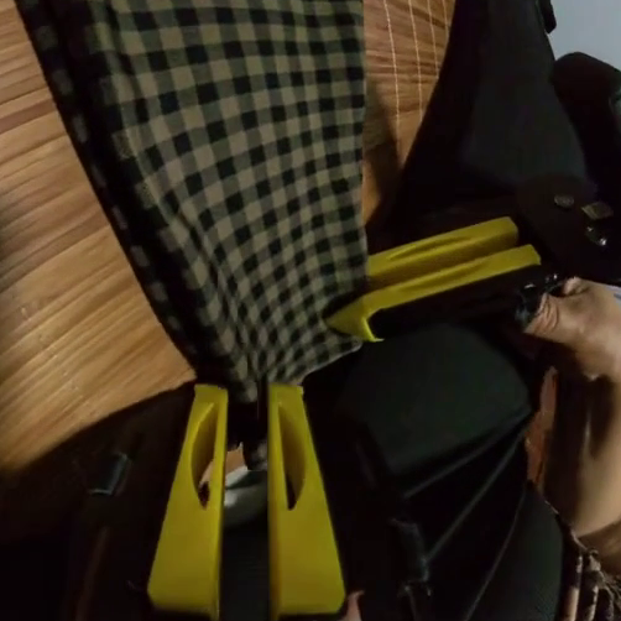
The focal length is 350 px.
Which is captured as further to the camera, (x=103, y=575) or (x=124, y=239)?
(x=124, y=239)

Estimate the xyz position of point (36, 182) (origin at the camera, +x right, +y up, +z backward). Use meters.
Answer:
(-0.074, 0.042, -0.078)

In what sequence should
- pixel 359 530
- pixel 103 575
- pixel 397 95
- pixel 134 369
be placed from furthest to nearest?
pixel 397 95 → pixel 134 369 → pixel 359 530 → pixel 103 575

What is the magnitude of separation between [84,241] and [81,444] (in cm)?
7.6

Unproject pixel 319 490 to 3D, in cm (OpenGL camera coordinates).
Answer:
(0.3, -4.3, -7.8)

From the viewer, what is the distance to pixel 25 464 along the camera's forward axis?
86 mm

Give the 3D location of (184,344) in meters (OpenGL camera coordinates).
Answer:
(-0.051, -0.013, -0.138)

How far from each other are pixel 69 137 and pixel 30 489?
122 millimetres

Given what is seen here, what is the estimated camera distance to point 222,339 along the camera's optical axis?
0.416 feet

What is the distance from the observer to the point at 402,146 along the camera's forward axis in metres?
0.281

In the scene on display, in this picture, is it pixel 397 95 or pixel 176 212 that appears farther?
pixel 397 95

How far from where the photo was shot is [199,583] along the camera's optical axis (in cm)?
5.1

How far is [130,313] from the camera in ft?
0.381

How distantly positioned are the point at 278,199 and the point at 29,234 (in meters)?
0.093

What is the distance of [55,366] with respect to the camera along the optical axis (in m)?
0.094

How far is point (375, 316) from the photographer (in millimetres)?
171

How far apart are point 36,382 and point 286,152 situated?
0.127 metres

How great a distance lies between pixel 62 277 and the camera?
91 millimetres

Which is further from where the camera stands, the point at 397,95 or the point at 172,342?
the point at 397,95

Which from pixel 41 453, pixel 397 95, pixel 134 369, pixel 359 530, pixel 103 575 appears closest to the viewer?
pixel 103 575

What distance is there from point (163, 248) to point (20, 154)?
0.053 m

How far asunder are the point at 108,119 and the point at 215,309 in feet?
0.234

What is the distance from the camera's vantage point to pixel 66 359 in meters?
0.097
